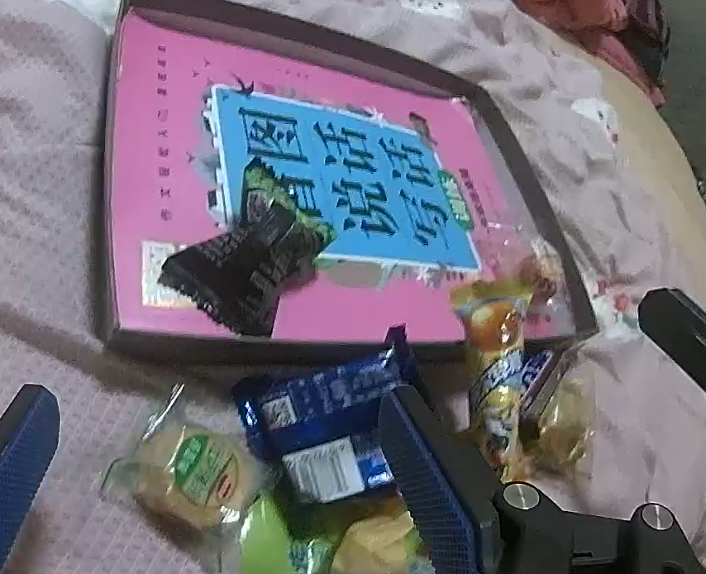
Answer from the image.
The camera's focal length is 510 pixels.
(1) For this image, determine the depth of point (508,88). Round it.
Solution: approximately 0.47 m
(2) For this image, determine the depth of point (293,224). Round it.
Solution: approximately 0.21 m
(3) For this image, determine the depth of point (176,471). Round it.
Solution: approximately 0.15 m
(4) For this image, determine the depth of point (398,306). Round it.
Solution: approximately 0.27 m
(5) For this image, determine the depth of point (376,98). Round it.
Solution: approximately 0.36 m
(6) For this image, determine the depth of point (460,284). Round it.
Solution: approximately 0.31 m
